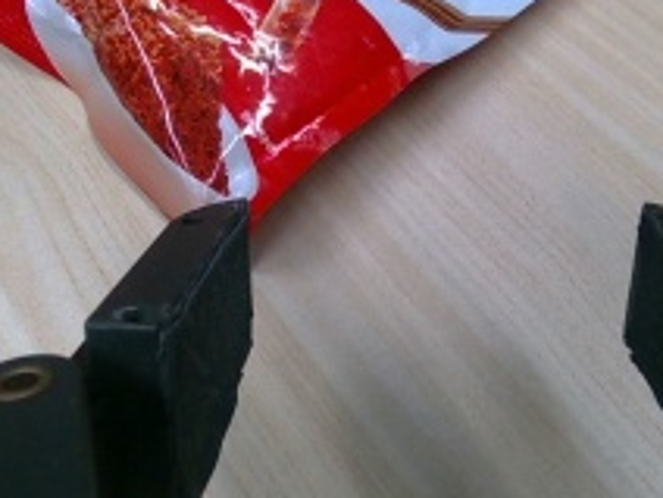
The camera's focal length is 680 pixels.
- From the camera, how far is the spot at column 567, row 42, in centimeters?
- 15.4 cm.
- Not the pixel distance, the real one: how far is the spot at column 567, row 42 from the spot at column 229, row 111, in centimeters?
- 8.1 cm.
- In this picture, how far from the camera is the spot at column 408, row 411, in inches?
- 5.0 in.
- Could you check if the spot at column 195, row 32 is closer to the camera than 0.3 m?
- Yes.
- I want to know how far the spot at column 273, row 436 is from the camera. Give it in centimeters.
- 12.7 cm.
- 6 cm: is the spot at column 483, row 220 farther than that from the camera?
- Yes.
